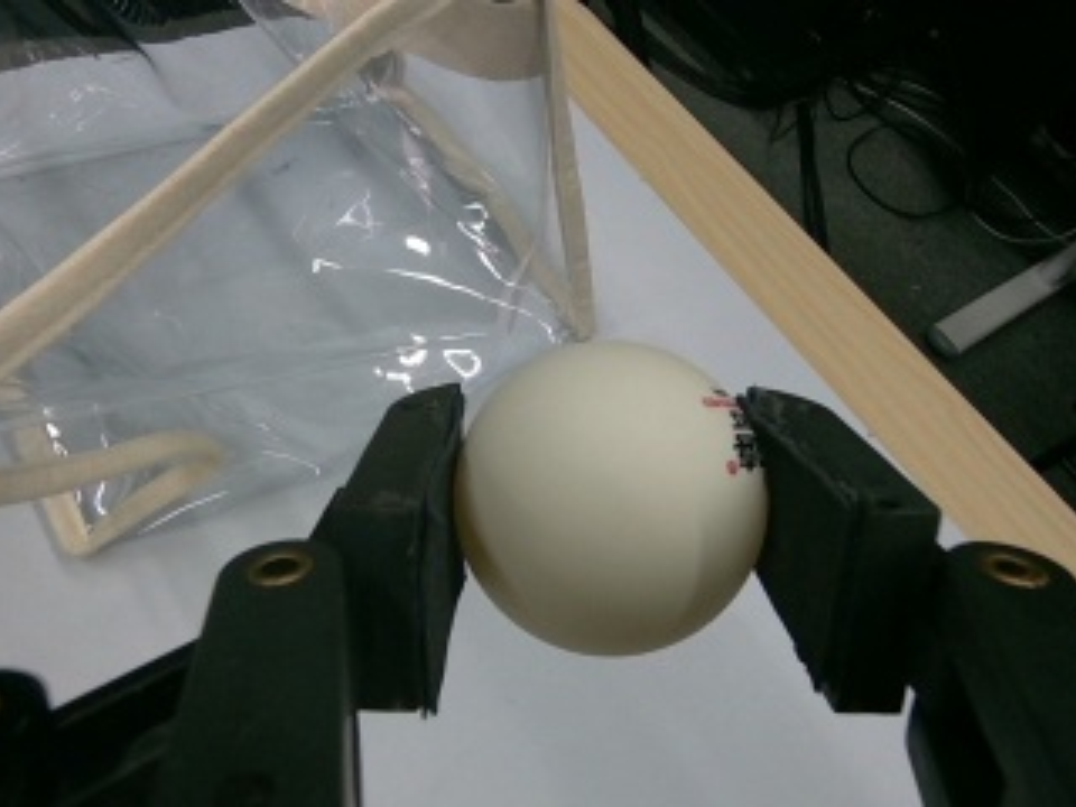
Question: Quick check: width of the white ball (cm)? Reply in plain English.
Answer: The estimated width of the white ball is 3.6 cm.

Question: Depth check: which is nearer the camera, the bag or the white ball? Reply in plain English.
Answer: Depth-wise, of the bag and the white ball, the nearer is the white ball.

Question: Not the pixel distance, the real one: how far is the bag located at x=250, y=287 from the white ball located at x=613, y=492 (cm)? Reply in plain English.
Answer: The 3D distance between the bag and the white ball comes to 31.4 cm.

